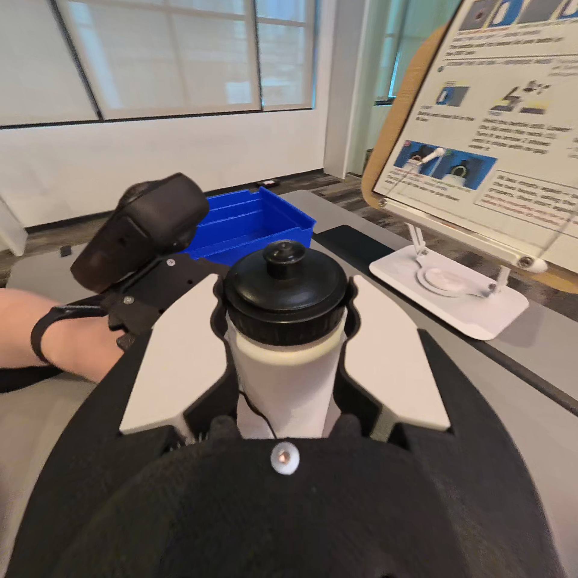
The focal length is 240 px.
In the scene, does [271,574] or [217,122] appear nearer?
[271,574]

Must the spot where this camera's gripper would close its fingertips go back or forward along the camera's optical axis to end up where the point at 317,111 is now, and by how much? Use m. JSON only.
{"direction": "forward", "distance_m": 2.862}

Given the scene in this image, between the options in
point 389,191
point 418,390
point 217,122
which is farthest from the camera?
point 217,122

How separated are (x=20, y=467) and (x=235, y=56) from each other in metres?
3.221

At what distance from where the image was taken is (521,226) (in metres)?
0.265

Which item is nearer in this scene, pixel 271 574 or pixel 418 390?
pixel 271 574

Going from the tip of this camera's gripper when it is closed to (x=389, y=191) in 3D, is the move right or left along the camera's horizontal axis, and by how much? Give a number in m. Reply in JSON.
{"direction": "right", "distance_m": 0.158}

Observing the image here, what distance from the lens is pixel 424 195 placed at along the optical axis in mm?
340

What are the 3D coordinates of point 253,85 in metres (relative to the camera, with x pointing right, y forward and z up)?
(-0.375, 2.550, 2.135)

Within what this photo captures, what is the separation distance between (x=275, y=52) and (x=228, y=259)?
321.8 centimetres

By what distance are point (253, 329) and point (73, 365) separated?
214 millimetres

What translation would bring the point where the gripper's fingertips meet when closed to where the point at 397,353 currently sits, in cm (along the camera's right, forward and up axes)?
(3.7, -6.6, -2.7)

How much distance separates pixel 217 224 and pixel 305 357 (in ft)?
1.552

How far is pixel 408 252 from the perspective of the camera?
51.7cm

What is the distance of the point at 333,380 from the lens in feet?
0.506

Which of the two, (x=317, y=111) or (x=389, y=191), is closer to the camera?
(x=389, y=191)

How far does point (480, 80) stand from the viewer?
28.6 cm

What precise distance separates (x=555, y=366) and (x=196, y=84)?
121.64 inches

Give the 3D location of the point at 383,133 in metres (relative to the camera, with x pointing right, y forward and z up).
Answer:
(0.151, 0.386, 0.247)

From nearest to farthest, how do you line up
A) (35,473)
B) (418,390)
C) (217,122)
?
(418,390)
(35,473)
(217,122)

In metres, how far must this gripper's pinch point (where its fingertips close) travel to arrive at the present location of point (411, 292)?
0.349

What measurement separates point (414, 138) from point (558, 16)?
5.82 inches

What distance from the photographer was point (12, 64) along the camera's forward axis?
5.515 ft

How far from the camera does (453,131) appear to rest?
31.1 cm

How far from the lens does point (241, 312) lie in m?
0.112

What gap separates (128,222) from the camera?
10.2 cm

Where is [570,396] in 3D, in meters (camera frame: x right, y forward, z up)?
(0.333, 0.287, -0.127)
